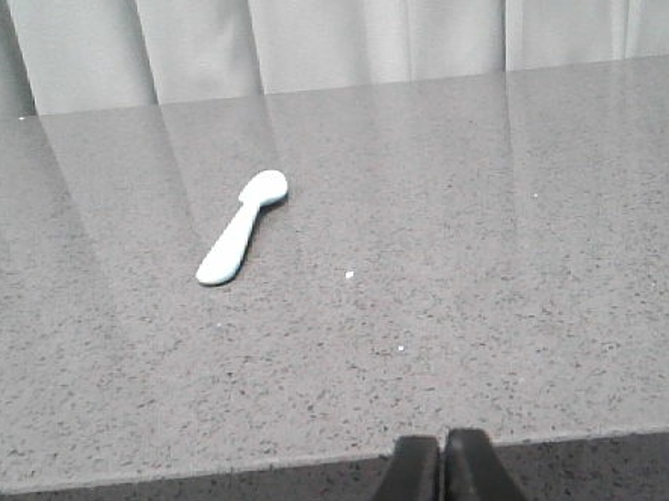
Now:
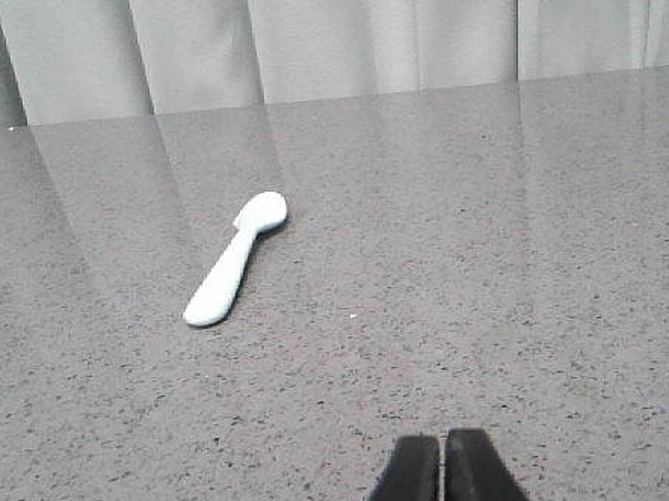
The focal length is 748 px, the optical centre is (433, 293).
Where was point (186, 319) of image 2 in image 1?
[198, 279]
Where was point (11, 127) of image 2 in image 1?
[22, 116]
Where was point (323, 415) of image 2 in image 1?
[323, 354]
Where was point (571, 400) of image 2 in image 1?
[540, 338]
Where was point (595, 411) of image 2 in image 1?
[560, 346]
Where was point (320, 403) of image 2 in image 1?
[321, 345]
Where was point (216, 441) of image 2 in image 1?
[230, 375]
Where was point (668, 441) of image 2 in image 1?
[621, 368]
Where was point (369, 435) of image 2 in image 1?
[363, 368]
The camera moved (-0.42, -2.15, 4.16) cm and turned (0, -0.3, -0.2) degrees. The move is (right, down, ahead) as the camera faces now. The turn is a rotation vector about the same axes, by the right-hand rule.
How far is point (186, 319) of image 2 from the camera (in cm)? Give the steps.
In image 1: (198, 279)
Lens distortion: small
With the camera's turn undone = (198, 279) rotated by (0, 0.3, 0.2) degrees = (202, 278)
Disparity in y = 278 − 319 = -41 px
Pixels from centre = 278 − 293 = -15 px
Depth = (focal length × move down − pixels from centre × move ahead) / disparity = (748 × (-2.15) − (-15) × 4.16) / (-41) = (-1608.2 − (-62.4)) / (-41) = -1545.8 / (-41) = 37.7 cm
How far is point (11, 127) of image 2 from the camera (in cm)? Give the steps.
In image 1: (22, 116)
Lens distortion: small
With the camera's turn undone = (22, 116) rotated by (0, 0.3, 0.2) degrees = (28, 115)
Disparity in x = 28 − 11 = 17 px
Pixels from centre = 28 − 433 = -405 px
Depth = (focal length × move right − pixels from centre × move ahead) / disparity = (748 × (-0.42) − (-405) × 4.16) / 17 = (-314.16 − (-1684.8)) / 17 = 1370.64 / 17 = 80.6 cm
